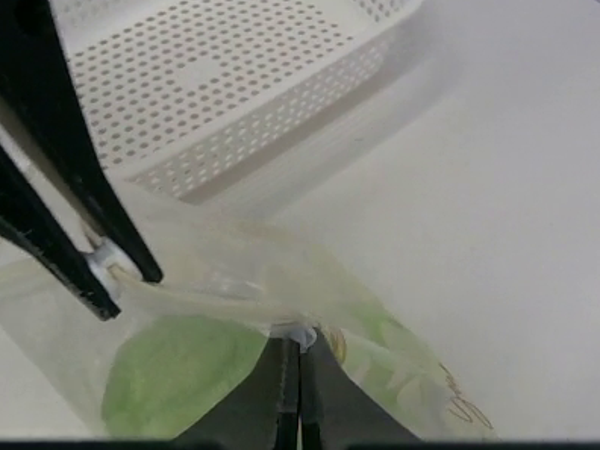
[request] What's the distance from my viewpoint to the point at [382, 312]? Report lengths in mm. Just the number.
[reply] 400
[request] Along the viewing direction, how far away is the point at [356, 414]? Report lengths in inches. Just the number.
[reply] 3.5
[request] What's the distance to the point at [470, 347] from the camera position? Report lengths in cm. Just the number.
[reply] 39.1
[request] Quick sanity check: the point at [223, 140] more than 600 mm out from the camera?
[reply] No.
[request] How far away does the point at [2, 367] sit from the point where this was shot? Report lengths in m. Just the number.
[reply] 0.372
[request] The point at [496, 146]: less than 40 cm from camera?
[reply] No.
